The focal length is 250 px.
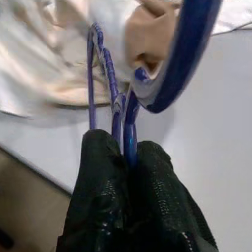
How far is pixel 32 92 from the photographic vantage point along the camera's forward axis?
0.771 feet

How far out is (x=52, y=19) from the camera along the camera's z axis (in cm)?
24.8

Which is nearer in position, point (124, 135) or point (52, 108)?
point (124, 135)

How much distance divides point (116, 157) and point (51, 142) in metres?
0.142

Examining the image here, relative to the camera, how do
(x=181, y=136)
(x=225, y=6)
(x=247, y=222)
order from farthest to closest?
(x=225, y=6) → (x=181, y=136) → (x=247, y=222)

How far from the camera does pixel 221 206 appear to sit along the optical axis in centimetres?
16.8

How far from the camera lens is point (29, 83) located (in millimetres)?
238

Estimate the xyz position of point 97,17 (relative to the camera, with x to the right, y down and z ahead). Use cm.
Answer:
(-2.4, -9.0, 20.5)

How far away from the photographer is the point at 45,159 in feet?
0.633

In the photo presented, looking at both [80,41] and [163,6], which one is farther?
[80,41]

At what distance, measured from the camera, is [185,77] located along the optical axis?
5.4cm

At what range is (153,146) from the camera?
0.277 feet

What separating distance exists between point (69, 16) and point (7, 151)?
0.141 metres

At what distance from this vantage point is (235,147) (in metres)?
0.203

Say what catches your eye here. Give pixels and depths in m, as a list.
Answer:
- hook [185,50]: 0.050 m

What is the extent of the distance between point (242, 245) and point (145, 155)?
0.113 meters

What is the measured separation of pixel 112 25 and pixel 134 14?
0.062ft

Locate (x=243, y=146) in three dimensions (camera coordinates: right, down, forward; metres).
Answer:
(0.092, 0.016, 0.204)
